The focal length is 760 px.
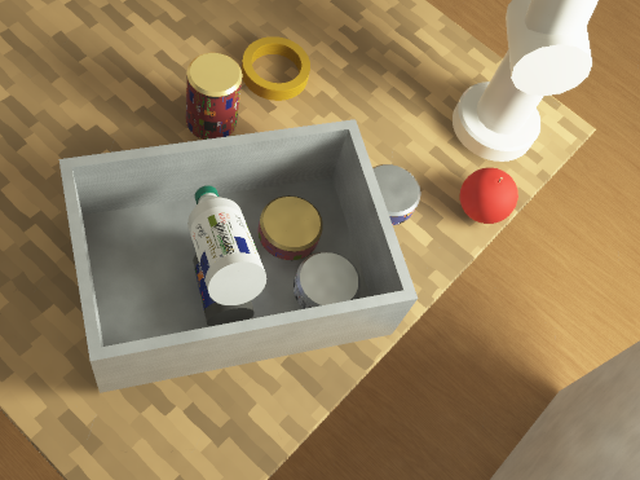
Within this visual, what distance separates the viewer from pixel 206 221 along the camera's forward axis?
885 mm

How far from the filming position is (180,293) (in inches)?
38.42

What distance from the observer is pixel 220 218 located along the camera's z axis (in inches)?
34.83

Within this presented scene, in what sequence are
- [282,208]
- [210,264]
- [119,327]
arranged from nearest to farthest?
[210,264] → [119,327] → [282,208]

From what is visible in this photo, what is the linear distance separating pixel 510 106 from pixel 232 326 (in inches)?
20.72

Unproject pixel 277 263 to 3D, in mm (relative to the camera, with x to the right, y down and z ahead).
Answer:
(-58, 31, 1020)

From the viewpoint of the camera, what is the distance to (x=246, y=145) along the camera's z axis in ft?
3.166

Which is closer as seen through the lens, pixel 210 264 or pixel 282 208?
pixel 210 264

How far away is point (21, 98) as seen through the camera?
3.525ft

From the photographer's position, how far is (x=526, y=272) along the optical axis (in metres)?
1.919

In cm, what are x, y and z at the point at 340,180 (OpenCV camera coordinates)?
(2.8, -8.2, 106.3)

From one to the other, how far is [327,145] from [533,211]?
1.128m

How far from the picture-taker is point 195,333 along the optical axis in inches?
32.75

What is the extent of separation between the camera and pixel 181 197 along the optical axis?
1.033 m

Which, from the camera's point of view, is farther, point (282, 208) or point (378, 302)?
point (282, 208)

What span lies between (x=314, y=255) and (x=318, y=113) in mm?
263

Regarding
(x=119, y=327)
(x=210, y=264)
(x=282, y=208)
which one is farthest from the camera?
(x=282, y=208)

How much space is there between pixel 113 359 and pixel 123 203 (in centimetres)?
26.9

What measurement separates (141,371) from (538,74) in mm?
626

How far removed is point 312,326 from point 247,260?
0.118m

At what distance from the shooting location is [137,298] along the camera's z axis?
96.2 centimetres

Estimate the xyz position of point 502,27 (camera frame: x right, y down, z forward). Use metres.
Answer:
(0.534, -0.623, 2.298)
